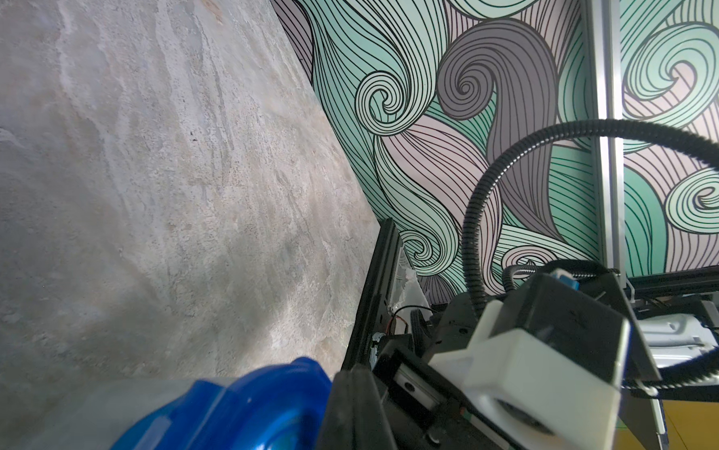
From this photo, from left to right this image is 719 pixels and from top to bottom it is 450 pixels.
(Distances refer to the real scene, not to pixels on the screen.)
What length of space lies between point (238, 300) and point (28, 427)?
0.123 metres

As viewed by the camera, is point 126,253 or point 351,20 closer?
point 126,253

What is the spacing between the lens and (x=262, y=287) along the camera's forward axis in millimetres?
254

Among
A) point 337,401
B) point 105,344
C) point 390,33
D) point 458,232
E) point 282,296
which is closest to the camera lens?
point 337,401

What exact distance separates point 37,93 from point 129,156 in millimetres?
48

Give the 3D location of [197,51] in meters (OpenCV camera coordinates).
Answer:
(-0.151, -0.151, 0.249)

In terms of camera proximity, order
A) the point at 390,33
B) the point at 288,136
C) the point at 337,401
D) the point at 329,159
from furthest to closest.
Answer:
the point at 390,33, the point at 329,159, the point at 288,136, the point at 337,401

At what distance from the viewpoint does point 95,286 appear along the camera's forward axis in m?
0.148

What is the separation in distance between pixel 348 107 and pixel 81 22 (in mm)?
415

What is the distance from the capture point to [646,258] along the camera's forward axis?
1.873ft

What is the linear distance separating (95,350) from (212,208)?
0.114 metres

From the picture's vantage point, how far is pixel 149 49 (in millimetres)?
208

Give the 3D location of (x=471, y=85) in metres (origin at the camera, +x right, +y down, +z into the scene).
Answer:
(0.198, -0.230, 0.490)

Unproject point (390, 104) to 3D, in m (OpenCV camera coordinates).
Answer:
(0.058, -0.217, 0.528)

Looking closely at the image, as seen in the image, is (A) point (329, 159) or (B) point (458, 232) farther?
(B) point (458, 232)

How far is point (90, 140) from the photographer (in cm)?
16.1

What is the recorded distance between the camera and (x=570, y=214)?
565 millimetres

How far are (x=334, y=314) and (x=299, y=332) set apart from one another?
0.227 ft

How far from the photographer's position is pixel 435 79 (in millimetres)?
495

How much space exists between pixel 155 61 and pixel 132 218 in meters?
0.124

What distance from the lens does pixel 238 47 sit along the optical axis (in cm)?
29.9

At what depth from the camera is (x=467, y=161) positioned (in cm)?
55.5

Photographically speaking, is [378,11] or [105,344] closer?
[105,344]
